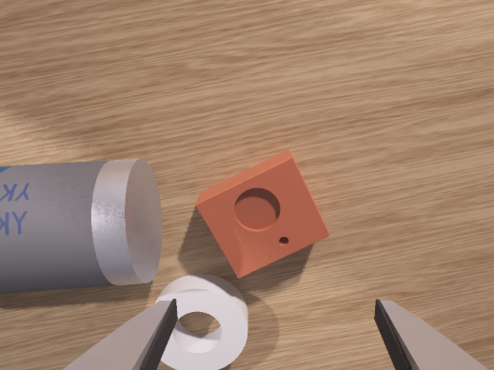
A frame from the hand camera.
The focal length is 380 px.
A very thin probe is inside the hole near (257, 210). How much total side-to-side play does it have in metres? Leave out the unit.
0.027
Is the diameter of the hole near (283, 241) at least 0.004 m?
Yes.
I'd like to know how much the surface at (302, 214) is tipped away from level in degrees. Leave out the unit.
0
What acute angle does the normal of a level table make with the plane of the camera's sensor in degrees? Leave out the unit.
75
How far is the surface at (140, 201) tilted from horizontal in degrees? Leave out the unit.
90
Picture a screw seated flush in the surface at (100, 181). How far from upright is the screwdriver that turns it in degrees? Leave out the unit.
57
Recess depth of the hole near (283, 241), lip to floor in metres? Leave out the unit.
0.005
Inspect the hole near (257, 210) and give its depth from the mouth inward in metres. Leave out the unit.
0.004
